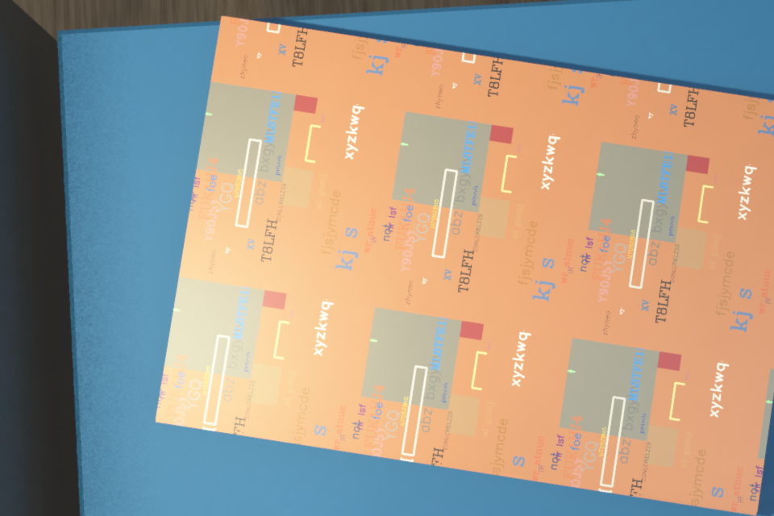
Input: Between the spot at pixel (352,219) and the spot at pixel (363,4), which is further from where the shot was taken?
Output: the spot at pixel (363,4)
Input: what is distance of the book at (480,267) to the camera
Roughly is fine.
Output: 533 mm
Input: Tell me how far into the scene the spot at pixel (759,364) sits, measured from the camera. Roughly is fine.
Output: 531 mm
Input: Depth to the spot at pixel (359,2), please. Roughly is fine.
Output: 1300 mm
